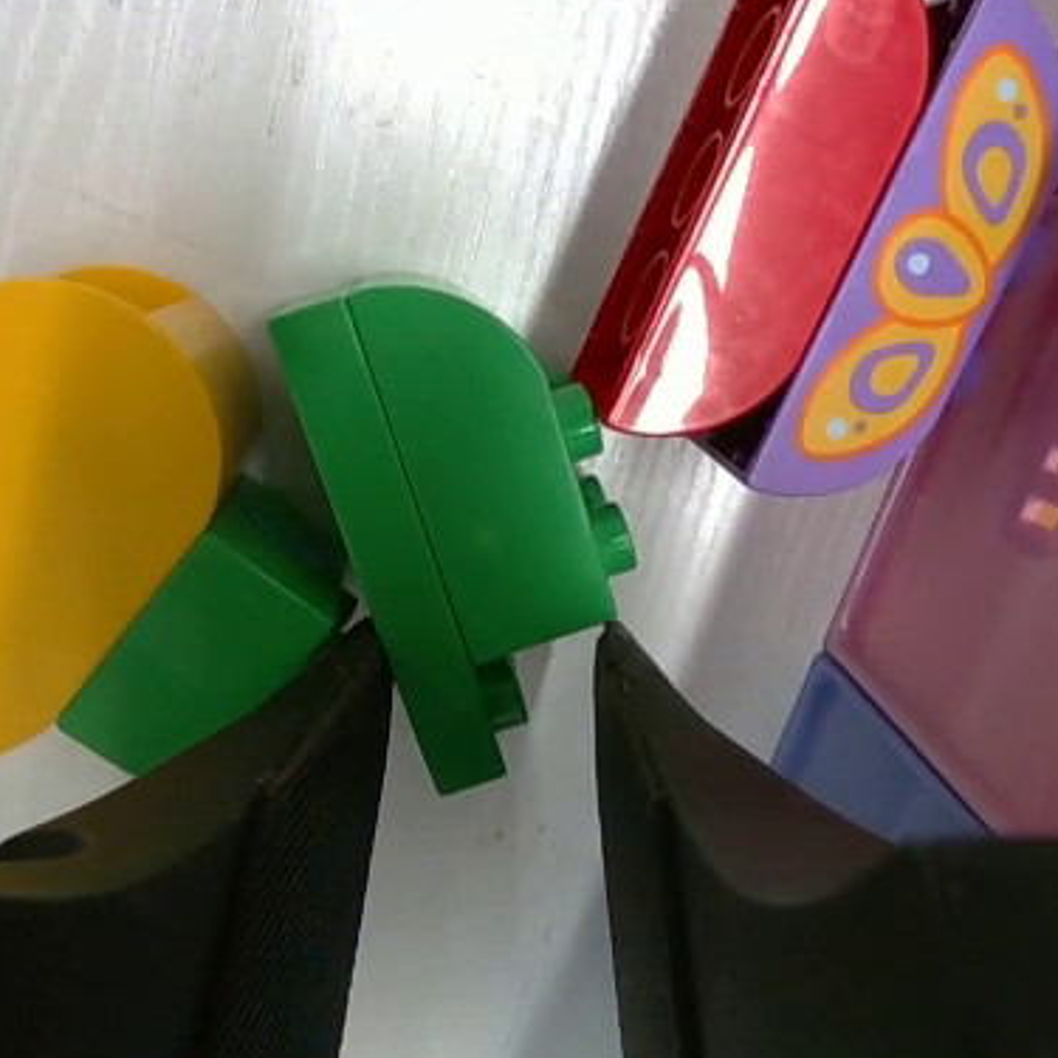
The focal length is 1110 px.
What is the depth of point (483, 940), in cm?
18.4
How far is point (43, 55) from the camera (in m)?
0.142
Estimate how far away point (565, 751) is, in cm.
17.7
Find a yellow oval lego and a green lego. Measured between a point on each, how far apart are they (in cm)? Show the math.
Yellow oval lego: at (29, 466), depth ≈ 12.5 cm
Green lego: at (441, 435), depth ≈ 12.9 cm
Gap across the image ≈ 4.7 cm
Depth gap = 12.9 − 12.5 = 0.4 cm
Distance = √(gap across the image² + depth gap²) = √(4.7² + 0.4²) = 4.7 cm
